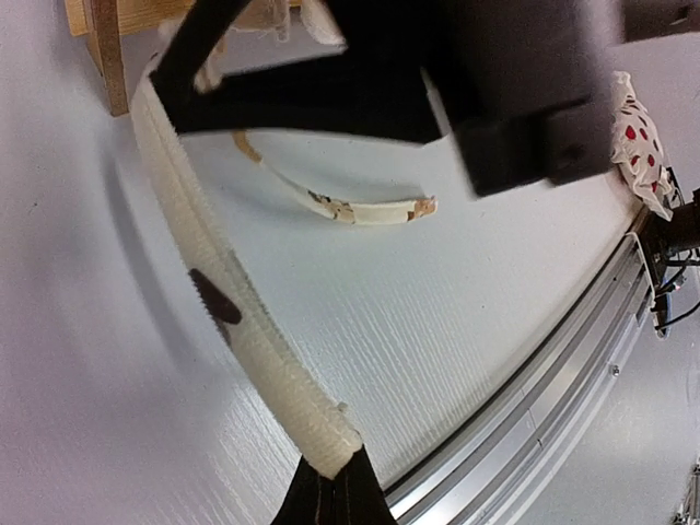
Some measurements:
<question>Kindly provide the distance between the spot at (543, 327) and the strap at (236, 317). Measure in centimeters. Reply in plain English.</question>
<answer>They're about 26 centimetres apart.</answer>
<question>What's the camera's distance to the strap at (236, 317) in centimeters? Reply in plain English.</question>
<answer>Around 7 centimetres.</answer>
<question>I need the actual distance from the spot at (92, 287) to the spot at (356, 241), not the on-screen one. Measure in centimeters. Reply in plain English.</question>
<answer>Around 14 centimetres.</answer>
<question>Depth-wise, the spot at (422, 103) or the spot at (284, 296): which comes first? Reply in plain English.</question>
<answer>Closer: the spot at (422, 103)</answer>
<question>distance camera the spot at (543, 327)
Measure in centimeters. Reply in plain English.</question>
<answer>Roughly 25 centimetres from the viewpoint.</answer>
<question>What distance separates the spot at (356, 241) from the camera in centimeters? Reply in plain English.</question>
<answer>Somewhere near 20 centimetres.</answer>
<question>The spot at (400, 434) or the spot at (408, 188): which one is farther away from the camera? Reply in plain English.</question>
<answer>That's the spot at (408, 188).</answer>
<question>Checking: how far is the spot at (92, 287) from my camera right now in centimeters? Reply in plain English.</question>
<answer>It's 14 centimetres away.</answer>
